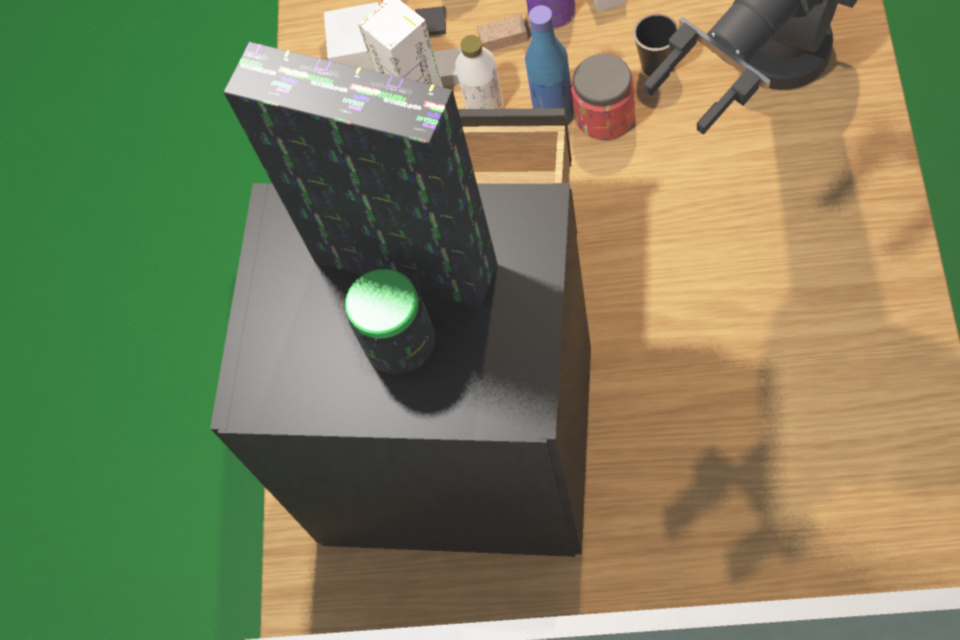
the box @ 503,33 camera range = 1.93m
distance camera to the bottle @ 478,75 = 1.80m
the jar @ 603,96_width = 0.09m
